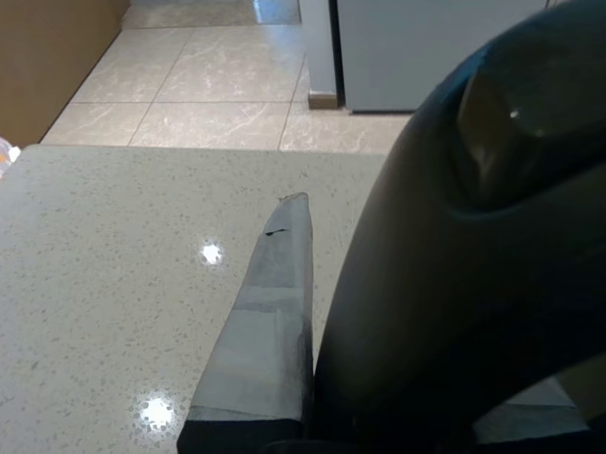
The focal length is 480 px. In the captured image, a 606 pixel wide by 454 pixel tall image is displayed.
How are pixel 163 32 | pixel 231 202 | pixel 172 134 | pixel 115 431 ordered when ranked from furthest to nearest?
pixel 163 32 > pixel 172 134 > pixel 231 202 > pixel 115 431

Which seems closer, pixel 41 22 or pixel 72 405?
pixel 72 405

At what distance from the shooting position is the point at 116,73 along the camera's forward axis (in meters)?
2.413

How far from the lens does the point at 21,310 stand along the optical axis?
0.402 m

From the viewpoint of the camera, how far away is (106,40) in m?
2.582

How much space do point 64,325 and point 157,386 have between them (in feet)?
0.343

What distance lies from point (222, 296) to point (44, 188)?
25.0 centimetres

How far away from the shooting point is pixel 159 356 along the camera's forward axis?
14.09 inches

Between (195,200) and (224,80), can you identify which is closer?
(195,200)

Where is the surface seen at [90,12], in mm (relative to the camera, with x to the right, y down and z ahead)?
(-1079, -1089, 2455)

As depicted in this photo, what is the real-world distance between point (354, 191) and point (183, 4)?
270.9 centimetres

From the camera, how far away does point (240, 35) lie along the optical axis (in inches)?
96.47

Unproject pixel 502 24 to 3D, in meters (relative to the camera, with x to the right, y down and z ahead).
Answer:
(0.642, -0.656, 1.543)

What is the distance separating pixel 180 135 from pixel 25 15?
805mm

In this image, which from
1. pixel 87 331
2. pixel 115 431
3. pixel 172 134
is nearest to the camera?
pixel 115 431

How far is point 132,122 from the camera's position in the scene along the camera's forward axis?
2.146m

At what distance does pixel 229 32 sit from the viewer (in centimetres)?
248.7

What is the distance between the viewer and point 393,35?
163.9cm

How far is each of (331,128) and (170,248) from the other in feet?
5.114

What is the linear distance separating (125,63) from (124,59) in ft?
0.154

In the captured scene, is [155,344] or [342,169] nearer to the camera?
[155,344]

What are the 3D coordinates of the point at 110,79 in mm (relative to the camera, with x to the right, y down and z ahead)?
(-948, -728, 2381)

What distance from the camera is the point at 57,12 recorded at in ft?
7.218
